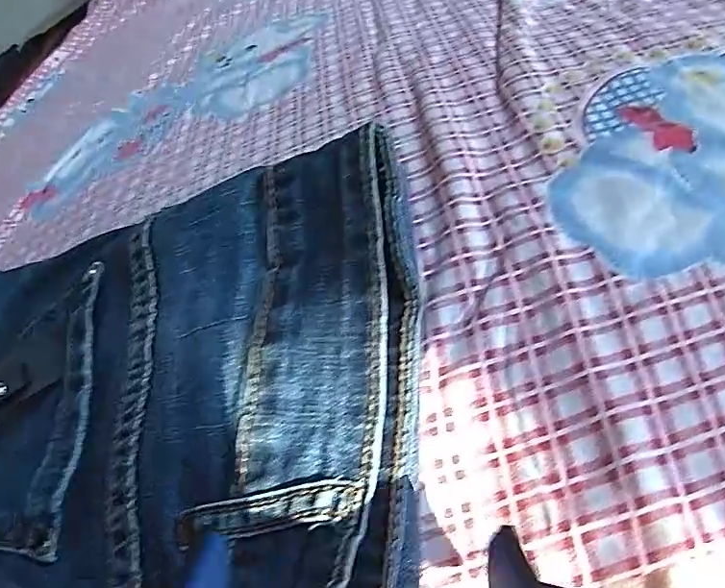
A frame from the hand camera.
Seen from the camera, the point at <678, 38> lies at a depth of 260 mm.
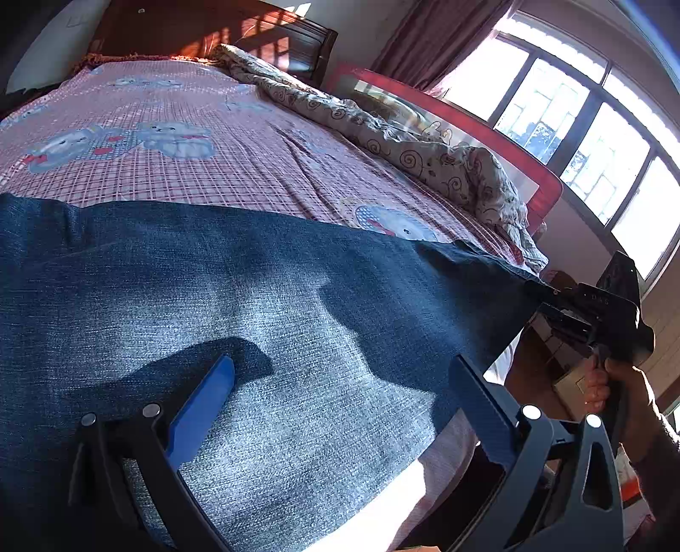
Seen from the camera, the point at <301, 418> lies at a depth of 102 mm.
